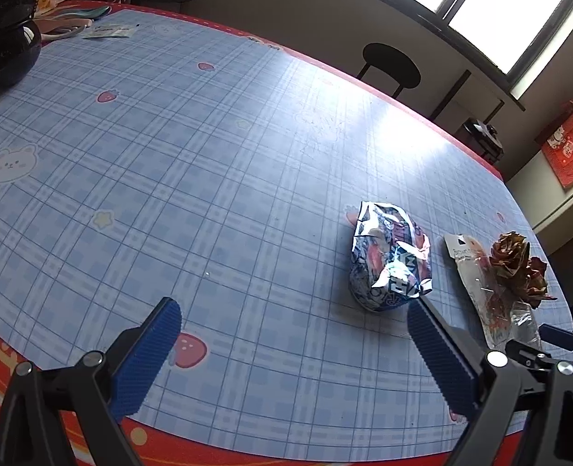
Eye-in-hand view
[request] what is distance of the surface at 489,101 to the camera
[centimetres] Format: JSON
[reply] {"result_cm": 120.6}
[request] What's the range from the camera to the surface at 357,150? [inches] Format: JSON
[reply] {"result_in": 14.5}
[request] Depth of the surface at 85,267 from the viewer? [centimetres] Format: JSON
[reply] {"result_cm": 16.6}
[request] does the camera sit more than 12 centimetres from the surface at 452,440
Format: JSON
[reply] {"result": true}
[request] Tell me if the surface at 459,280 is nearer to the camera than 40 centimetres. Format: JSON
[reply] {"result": true}
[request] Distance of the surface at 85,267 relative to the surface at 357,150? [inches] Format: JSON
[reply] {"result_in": 13.5}
